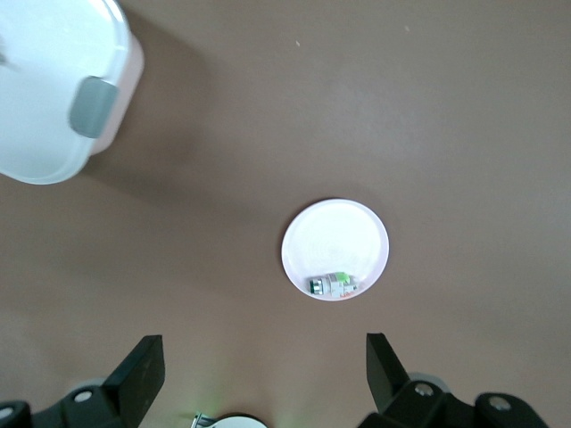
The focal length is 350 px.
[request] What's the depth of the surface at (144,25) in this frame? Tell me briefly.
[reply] Around 0.501 metres.
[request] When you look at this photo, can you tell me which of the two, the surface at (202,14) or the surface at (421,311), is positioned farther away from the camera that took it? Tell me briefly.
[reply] Probably the surface at (421,311).
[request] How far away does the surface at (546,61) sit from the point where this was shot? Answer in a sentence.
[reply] I'd estimate 0.542 metres.
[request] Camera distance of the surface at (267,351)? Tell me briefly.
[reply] Roughly 0.658 metres.
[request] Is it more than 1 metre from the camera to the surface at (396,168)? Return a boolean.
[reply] False
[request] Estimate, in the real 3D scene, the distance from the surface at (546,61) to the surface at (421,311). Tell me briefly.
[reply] ~0.466 metres
